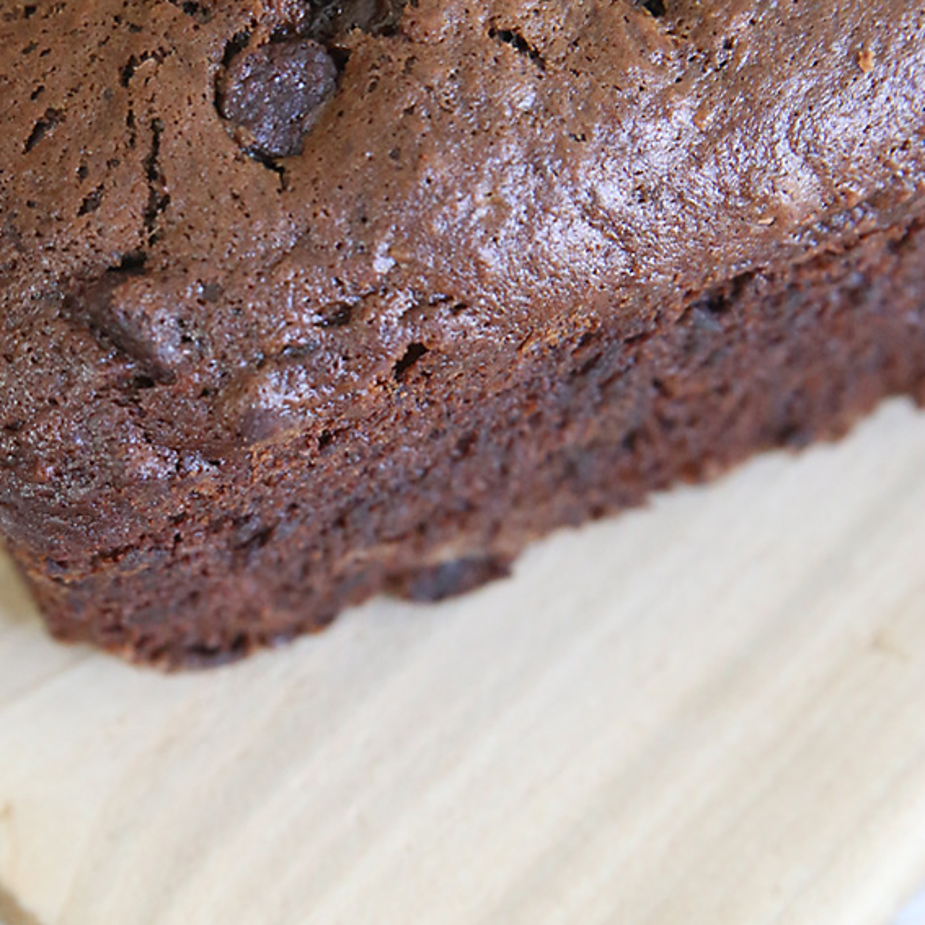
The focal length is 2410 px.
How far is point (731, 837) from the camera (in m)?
0.364
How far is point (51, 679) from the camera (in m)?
0.385
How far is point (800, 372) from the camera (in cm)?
38.9
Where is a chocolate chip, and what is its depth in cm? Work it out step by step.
Pixel: (276, 95)
Edge pixels: (238, 142), (317, 44)
Size in the image = sqrt((317 - 238)**2 + (142 - 44)**2) = 126 px
Physical size ~ 1.7 cm
Depth = focal length * physical size / size in the image = 2410 * 1.7 / 126 = 32.5 cm
